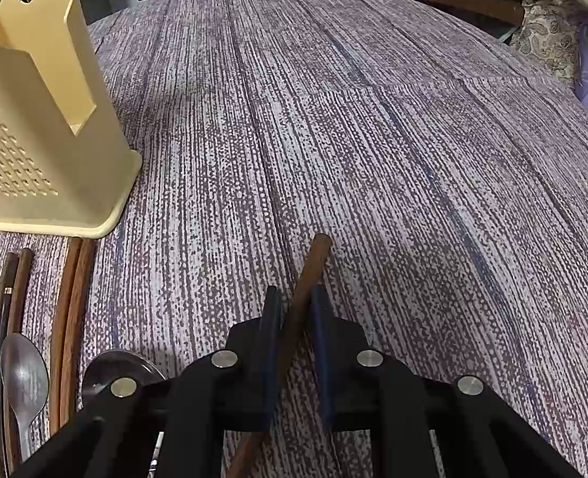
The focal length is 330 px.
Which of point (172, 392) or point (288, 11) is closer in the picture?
point (172, 392)

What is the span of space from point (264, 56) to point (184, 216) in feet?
0.526

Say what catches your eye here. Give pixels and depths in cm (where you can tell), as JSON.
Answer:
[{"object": "brown chopstick", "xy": [316, 258], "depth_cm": 14.0}, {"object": "holder", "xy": [0, 92]}]

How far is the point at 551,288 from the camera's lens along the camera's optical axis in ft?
0.406

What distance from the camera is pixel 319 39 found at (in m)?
0.248

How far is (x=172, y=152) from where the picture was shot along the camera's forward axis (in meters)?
0.182

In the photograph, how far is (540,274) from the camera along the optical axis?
12.8cm

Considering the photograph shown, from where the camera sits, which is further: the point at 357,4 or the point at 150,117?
the point at 357,4

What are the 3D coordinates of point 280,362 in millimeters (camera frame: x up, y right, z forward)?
(-47, -5, 119)

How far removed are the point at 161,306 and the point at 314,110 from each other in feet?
0.469

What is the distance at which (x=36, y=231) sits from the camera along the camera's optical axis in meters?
0.154

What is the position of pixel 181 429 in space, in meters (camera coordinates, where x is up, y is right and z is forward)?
(-0.037, -0.022, 0.054)

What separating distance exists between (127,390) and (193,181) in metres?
0.125

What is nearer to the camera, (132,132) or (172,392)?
(172,392)

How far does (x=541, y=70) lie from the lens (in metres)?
0.226

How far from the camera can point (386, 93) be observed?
0.200 m

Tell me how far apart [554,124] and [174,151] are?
0.278 meters

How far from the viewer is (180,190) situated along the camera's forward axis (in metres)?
0.166
